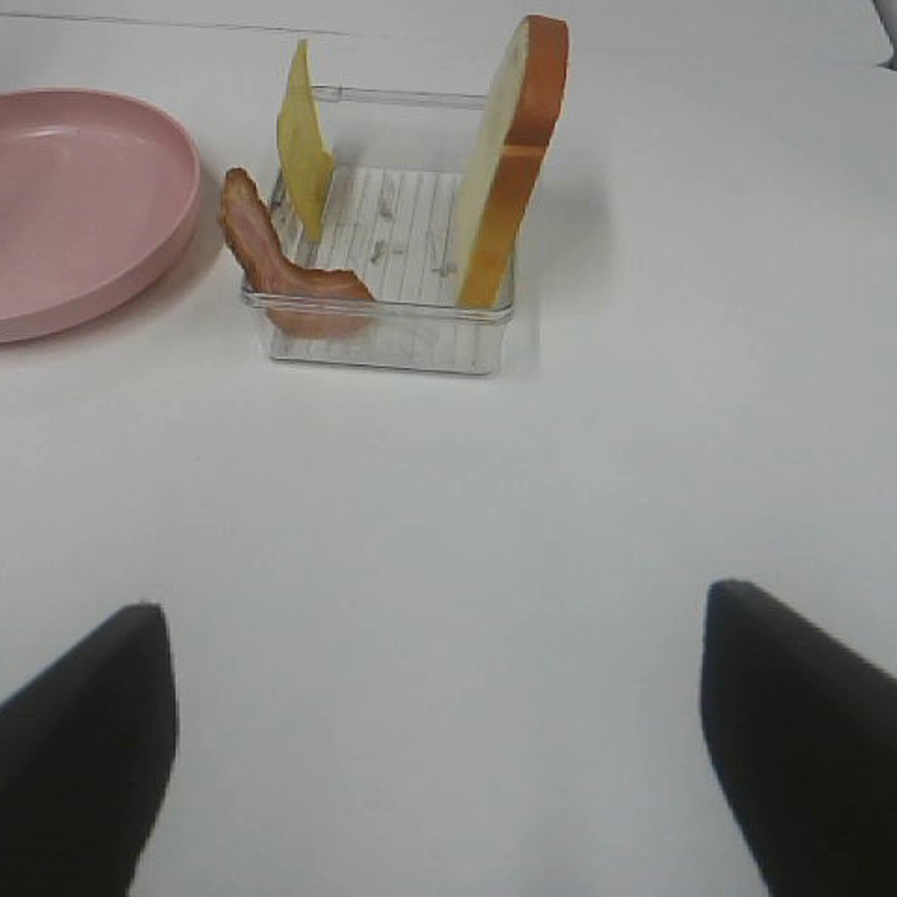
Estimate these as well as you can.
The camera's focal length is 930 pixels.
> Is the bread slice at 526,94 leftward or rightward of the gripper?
Right.
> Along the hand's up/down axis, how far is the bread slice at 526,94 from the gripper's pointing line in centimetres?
5.7 centimetres up.
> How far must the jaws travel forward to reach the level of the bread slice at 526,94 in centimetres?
33.3 centimetres.
